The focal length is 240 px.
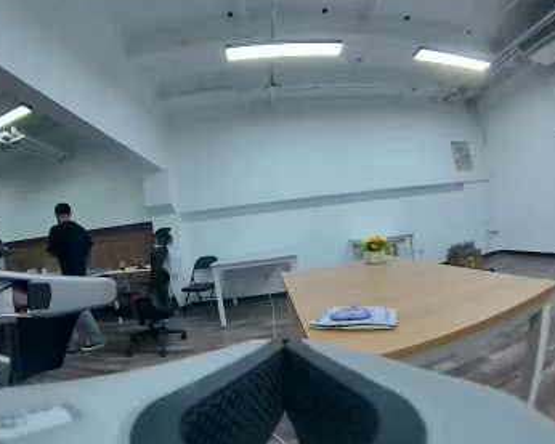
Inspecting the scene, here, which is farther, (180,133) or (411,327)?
(180,133)

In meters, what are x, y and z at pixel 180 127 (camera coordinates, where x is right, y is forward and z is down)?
(-1.508, 3.471, -1.455)

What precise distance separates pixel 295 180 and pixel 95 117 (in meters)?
2.612

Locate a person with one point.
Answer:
(72, 270)

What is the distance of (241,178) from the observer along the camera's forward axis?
3.503 meters

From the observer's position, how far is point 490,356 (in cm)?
113.6

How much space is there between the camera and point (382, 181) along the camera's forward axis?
11.803 feet

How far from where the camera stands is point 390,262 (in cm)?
138.8

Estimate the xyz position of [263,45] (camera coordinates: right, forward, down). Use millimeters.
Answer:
(-146, 2026, -1701)

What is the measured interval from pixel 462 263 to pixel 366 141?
255.8 centimetres

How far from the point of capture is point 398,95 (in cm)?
362.8

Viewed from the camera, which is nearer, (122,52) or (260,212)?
(122,52)

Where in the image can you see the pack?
(353,318)

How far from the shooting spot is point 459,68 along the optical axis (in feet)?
9.772

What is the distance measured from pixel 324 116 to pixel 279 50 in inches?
64.97

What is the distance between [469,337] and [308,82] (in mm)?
3550

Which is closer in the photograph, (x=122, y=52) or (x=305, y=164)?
(x=122, y=52)

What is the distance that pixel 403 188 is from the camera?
3.655 meters

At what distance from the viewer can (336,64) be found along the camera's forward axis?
3061 millimetres
